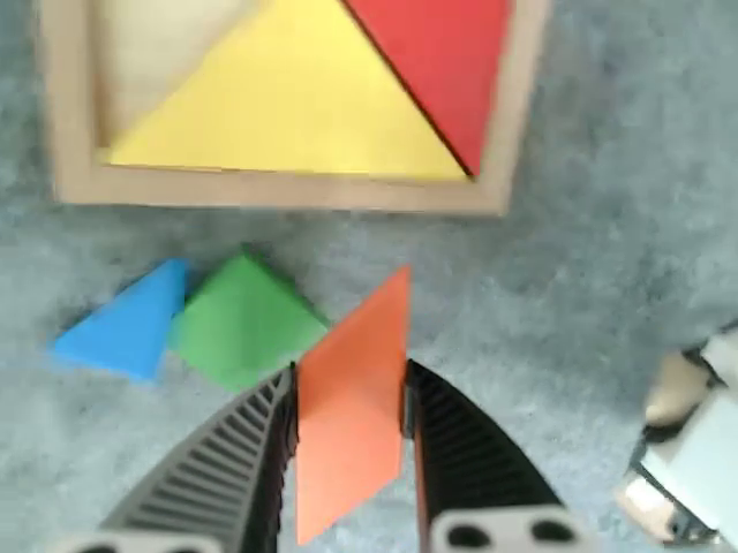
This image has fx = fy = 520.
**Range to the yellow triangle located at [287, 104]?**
approximately 5.3 in

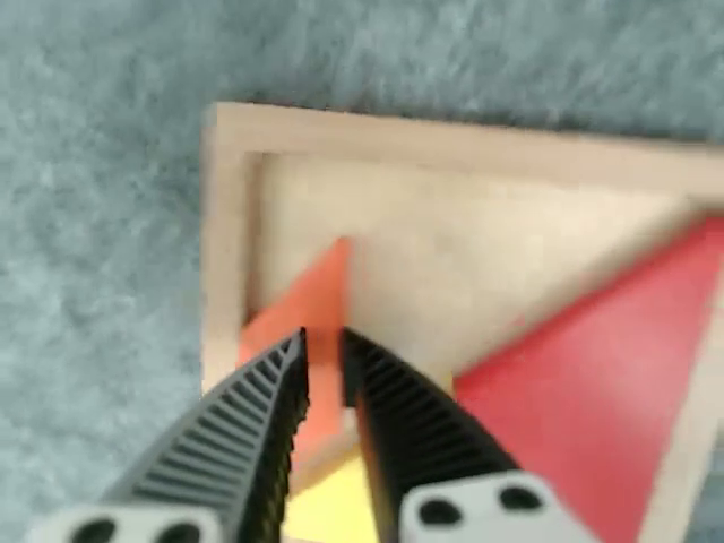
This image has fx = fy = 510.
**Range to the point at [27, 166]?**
approximately 5.1 in

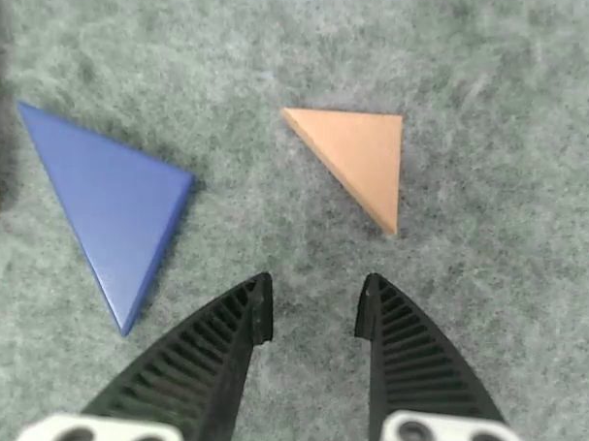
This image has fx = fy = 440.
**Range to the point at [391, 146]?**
approximately 4.8 in

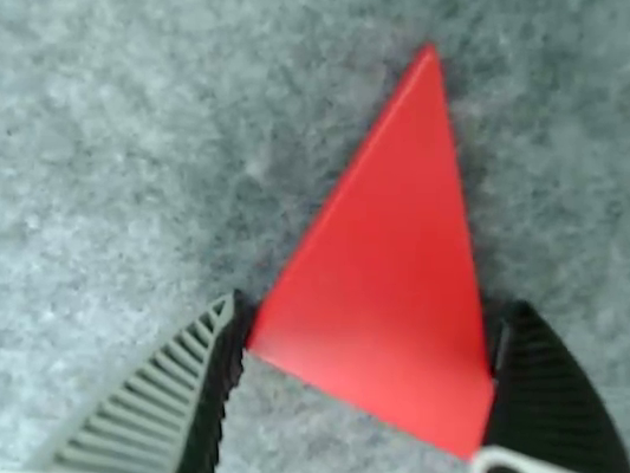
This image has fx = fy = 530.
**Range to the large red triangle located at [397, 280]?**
approximately 4.2 in

